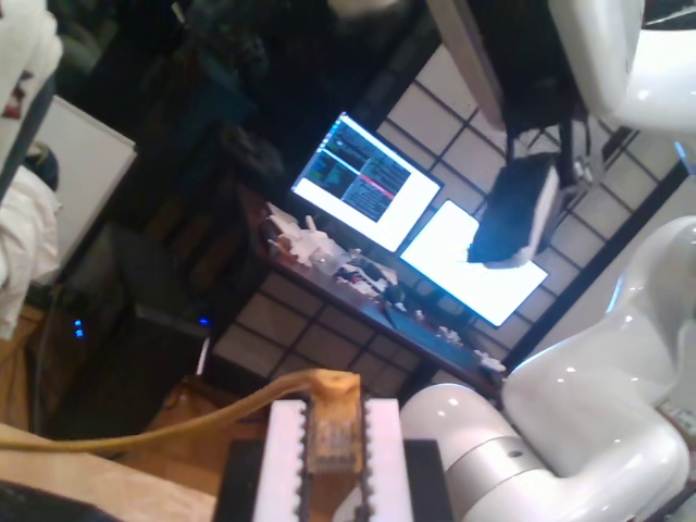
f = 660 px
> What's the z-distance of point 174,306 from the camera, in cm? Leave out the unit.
184.9
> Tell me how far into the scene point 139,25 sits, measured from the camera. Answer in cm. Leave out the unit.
243.1
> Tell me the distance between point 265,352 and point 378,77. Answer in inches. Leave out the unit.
50.8
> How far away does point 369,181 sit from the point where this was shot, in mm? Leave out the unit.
2734
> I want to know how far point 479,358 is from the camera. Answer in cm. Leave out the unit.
285.7
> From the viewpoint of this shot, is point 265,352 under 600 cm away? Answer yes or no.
Yes
